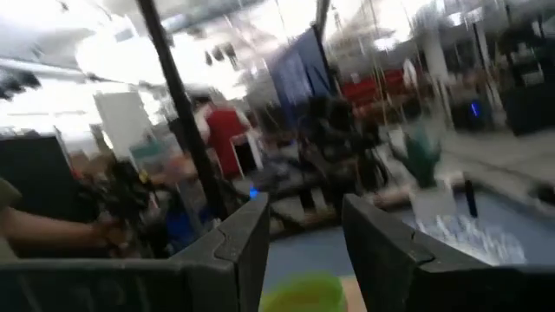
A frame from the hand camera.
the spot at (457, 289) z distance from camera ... 0.05 m
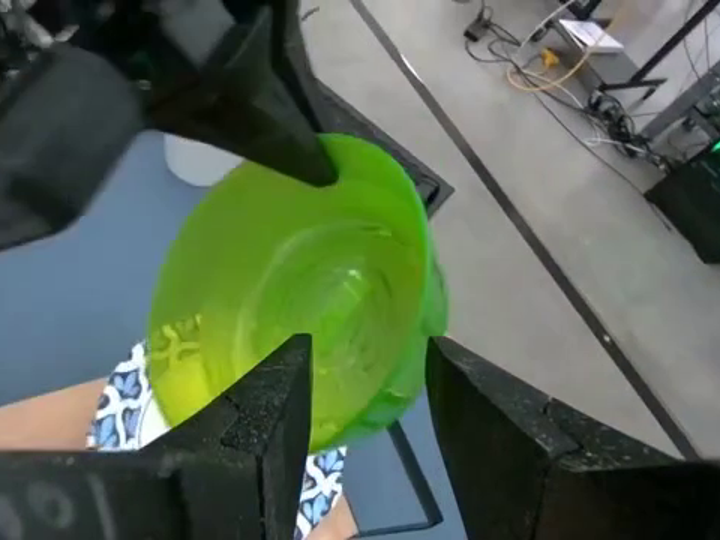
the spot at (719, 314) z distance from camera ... 2.34 m
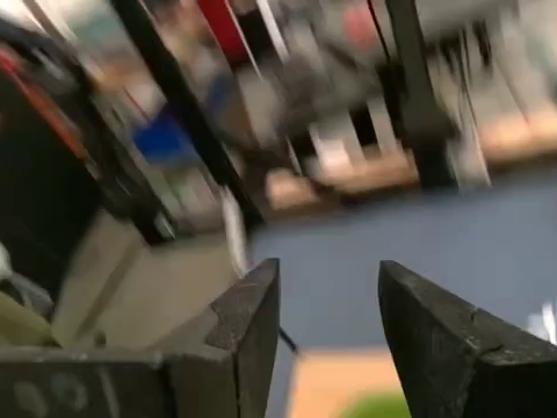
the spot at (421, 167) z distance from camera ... 0.66 m
